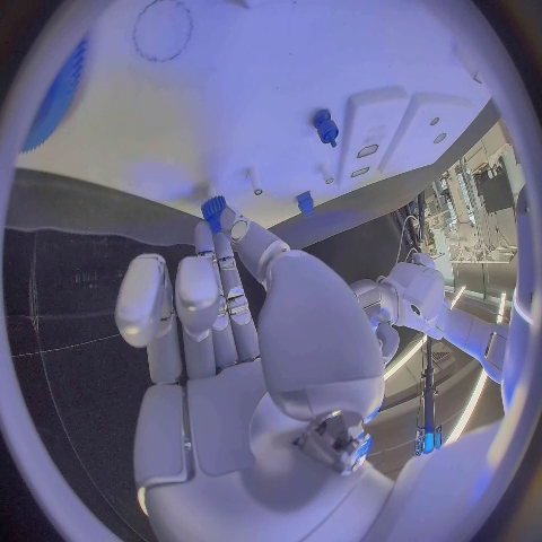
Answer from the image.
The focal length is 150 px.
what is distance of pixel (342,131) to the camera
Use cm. 9.9 cm.
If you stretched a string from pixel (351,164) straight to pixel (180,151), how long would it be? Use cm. 16.2 cm.
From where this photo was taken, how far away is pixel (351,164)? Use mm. 134 mm.
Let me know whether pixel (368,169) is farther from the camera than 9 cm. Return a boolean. True
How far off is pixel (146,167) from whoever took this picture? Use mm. 75 mm.
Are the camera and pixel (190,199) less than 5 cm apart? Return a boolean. False
